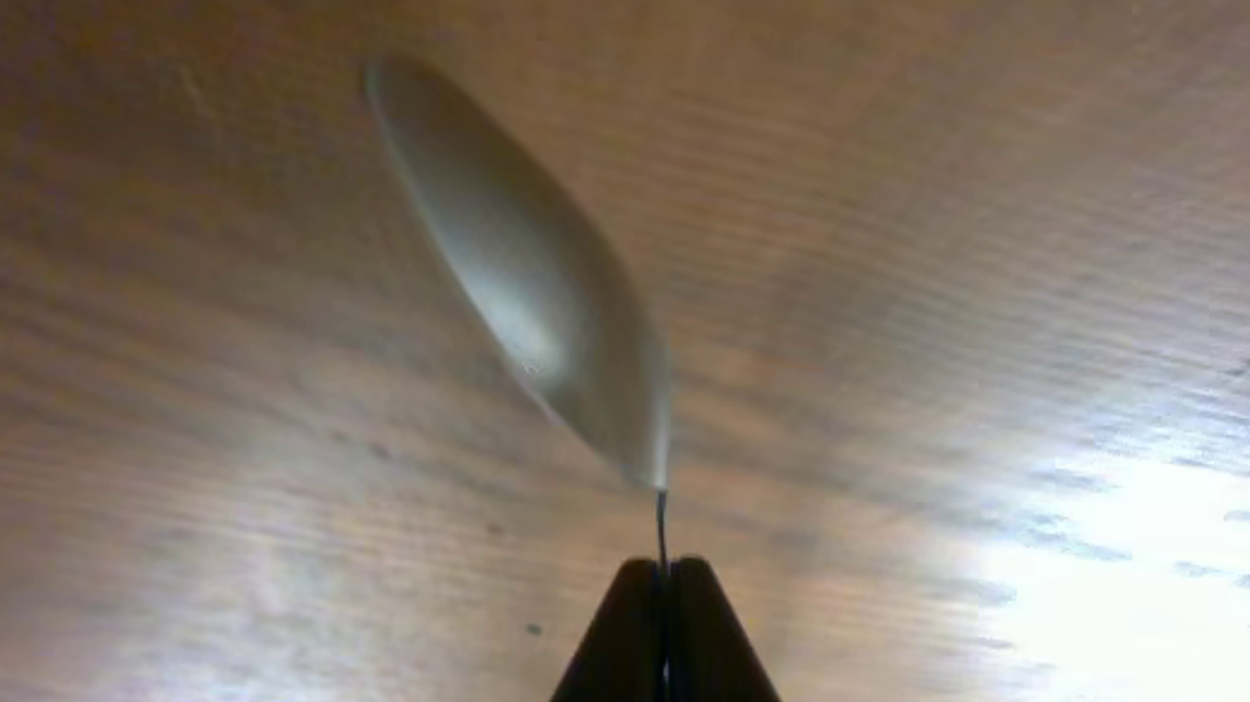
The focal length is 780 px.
Question: How long is the spoon located at (530, 258) at its longest point? Answer in m. Roughly is fine. Answer in JSON.
Answer: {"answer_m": 0.07}

Question: How wide is the spoon located at (530, 258) from the gripper's point of view? Answer in m. Roughly is fine. Answer in JSON.
Answer: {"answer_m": 0.02}

